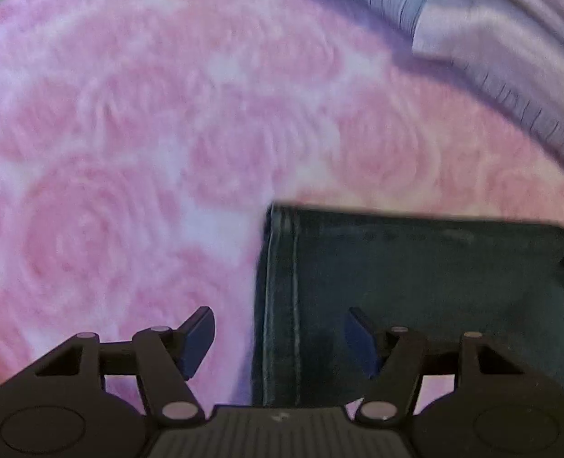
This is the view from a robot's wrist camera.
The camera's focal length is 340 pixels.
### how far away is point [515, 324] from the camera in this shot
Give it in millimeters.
202

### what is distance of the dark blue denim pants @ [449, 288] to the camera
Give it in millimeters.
208

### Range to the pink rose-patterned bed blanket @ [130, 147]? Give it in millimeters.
230

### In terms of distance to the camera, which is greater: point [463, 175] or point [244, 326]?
point [463, 175]

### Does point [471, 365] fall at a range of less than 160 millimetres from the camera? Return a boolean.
True

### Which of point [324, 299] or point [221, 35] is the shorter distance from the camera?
point [324, 299]

